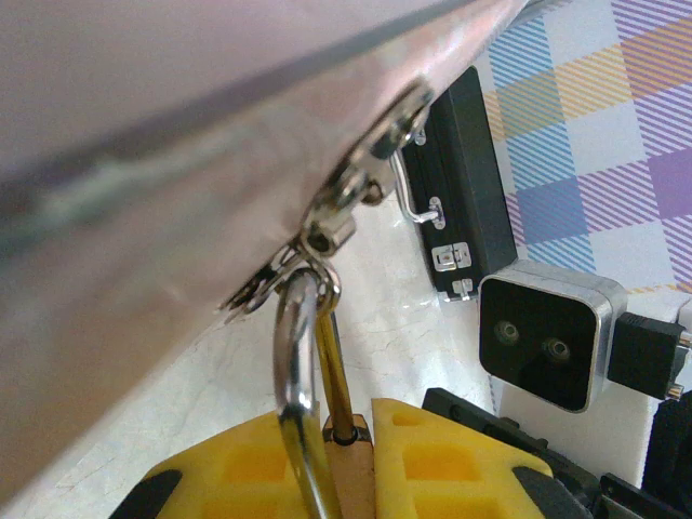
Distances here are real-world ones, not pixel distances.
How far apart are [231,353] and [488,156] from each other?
1.532ft

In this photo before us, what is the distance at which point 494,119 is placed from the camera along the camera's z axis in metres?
0.696

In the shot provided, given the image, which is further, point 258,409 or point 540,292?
point 258,409

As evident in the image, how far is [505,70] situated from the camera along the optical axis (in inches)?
27.07

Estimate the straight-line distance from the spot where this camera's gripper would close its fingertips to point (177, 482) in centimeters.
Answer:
4.1

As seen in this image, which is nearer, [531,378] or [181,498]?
[181,498]

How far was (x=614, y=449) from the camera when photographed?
0.474 ft

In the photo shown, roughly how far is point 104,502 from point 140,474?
1.6cm

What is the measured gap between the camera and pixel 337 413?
0.085m

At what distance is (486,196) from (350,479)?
1.597ft

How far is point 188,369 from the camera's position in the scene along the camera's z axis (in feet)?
0.668

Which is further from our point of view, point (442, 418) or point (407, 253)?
point (407, 253)

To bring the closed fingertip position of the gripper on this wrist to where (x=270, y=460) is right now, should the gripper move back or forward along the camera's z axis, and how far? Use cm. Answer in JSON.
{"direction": "back", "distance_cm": 2.3}

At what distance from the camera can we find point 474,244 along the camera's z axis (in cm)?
45.7

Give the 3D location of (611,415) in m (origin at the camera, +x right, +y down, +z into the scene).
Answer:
(0.092, 0.053, 0.142)

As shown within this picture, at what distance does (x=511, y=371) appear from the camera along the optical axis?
0.155m

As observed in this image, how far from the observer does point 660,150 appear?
0.577 m

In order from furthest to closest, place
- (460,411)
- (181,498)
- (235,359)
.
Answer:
(235,359), (460,411), (181,498)

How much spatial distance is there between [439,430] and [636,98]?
27.73 inches

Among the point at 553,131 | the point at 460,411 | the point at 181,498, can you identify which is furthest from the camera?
the point at 553,131

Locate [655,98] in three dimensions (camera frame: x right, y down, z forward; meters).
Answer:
(0.437, -0.224, 0.581)

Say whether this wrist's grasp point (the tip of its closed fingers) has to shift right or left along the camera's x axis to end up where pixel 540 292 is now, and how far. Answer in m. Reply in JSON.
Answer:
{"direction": "right", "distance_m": 0.065}

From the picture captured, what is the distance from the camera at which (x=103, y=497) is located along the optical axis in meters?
0.161

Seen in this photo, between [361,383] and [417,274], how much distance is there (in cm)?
17.2

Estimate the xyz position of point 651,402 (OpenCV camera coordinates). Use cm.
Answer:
(10.0, 4.6, 13.5)

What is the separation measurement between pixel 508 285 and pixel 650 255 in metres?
0.569

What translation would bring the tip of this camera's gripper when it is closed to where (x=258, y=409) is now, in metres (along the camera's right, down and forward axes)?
(-0.046, 0.048, 0.144)
